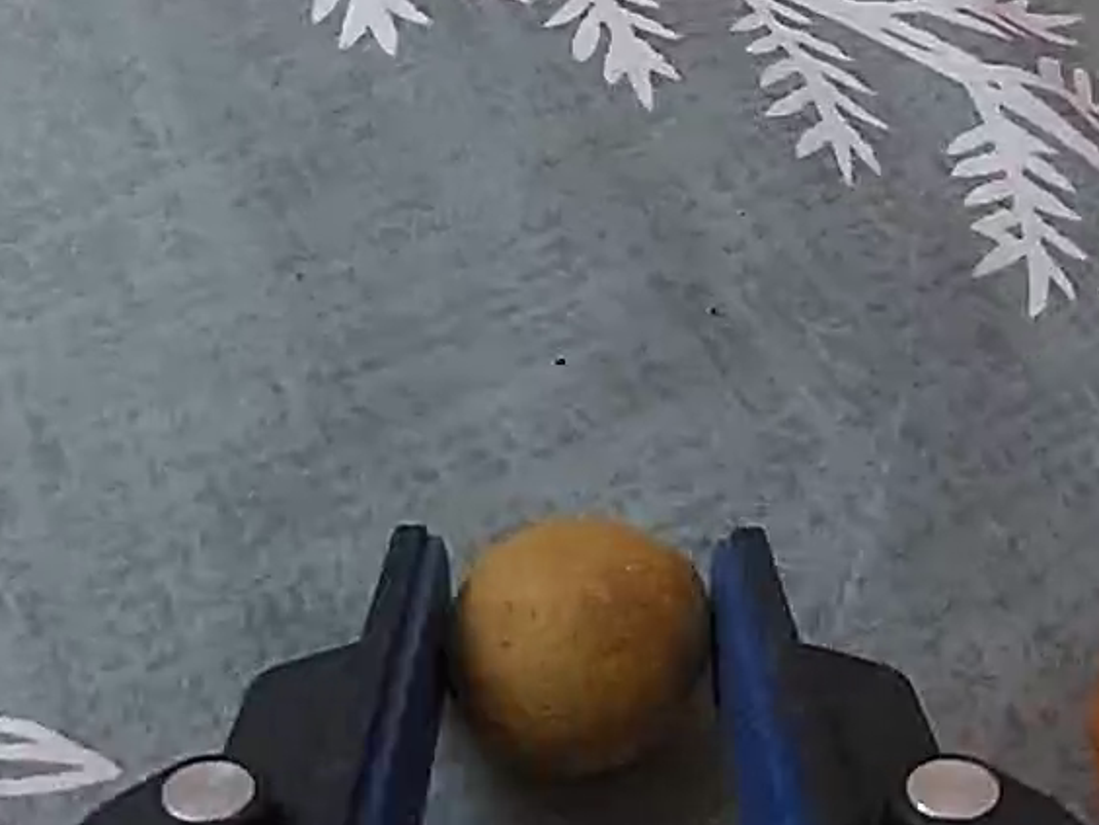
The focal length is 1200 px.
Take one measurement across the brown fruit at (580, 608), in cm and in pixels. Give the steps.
Real span ≈ 2.7 cm
Opposite edges: (580, 515), (580, 779)
Apparent span = 779 − 515 = 264 px
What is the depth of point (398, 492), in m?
0.14
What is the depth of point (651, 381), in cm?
15.3
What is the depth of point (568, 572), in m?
0.11
